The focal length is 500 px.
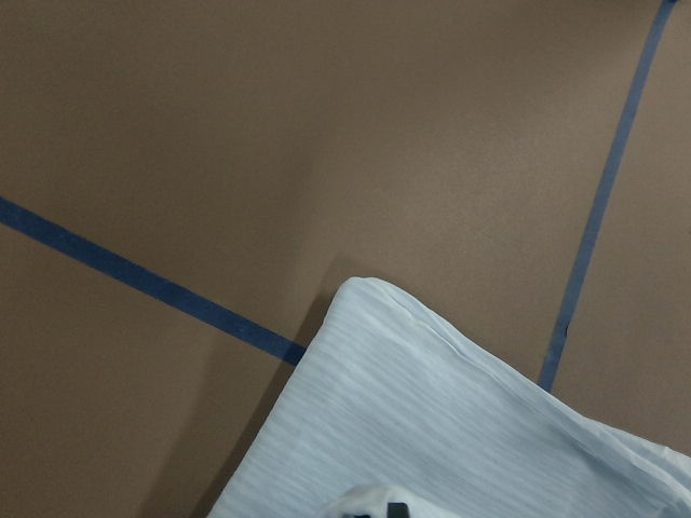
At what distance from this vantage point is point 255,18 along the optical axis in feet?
0.867

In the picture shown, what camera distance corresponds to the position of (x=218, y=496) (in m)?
0.224

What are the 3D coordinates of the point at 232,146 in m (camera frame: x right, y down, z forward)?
(-0.057, -0.058, 0.250)

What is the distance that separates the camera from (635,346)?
305 mm

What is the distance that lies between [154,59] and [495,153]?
0.629 ft

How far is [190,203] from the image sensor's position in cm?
24.0

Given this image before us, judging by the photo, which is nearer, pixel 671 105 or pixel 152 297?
pixel 152 297

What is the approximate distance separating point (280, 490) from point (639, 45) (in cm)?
36.2

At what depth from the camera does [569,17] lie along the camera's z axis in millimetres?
328

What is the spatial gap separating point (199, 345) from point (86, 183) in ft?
0.293

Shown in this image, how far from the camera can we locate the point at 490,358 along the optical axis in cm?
26.4

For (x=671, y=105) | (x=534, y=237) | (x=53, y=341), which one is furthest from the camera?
(x=671, y=105)

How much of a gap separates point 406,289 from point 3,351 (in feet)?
0.606

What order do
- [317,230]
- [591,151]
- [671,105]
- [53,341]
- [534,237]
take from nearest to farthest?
[53,341]
[317,230]
[534,237]
[591,151]
[671,105]

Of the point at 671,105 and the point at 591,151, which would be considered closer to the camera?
the point at 591,151

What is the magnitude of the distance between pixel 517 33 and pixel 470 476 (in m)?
0.262

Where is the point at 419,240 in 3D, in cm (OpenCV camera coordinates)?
(4.0, -1.2, 27.3)

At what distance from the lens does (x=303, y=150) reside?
261 mm

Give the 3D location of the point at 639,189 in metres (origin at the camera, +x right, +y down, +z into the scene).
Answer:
(0.190, -0.047, 0.325)

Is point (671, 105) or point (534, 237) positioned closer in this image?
point (534, 237)

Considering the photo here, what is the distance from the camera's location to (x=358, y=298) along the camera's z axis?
0.825ft

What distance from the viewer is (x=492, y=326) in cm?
27.7

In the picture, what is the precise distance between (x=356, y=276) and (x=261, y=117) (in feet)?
0.312
